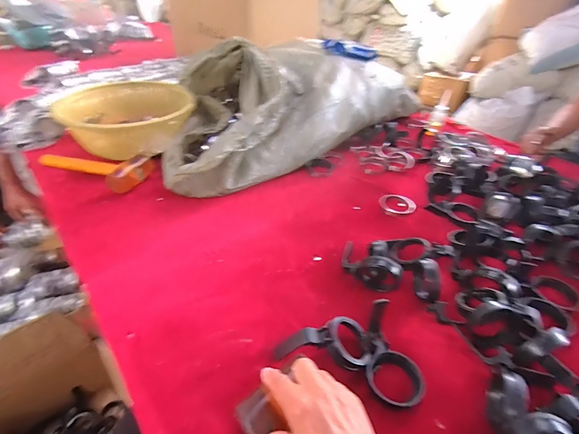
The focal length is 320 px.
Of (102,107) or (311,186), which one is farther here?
(102,107)

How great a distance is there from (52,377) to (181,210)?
71.6 cm

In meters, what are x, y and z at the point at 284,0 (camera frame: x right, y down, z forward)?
(-0.025, -1.048, 1.545)

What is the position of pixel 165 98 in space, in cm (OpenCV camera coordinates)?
(-48.6, -46.3, 124.7)

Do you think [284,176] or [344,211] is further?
[284,176]

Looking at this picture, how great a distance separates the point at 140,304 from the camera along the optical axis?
1.703ft

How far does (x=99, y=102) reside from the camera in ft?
3.58

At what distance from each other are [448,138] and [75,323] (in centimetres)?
126.0

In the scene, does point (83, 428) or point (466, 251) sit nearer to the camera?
point (466, 251)

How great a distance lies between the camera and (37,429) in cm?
98.7

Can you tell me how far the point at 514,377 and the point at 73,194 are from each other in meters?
0.91

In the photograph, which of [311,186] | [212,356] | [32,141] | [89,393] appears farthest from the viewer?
[89,393]

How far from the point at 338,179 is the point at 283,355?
52.4 cm

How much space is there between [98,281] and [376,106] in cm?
95.5

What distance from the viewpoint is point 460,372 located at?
17.74 inches

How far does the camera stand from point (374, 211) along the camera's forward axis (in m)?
0.74

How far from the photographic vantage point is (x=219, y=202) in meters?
0.74

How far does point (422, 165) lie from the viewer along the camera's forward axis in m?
0.95

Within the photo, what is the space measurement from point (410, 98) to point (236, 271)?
1038 millimetres

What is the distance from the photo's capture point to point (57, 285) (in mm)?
1008

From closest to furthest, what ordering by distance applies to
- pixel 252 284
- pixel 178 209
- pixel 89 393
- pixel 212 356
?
pixel 212 356 < pixel 252 284 < pixel 178 209 < pixel 89 393

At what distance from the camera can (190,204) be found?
733mm

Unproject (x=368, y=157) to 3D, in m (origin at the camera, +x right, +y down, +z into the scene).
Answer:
(0.234, -0.178, 0.950)
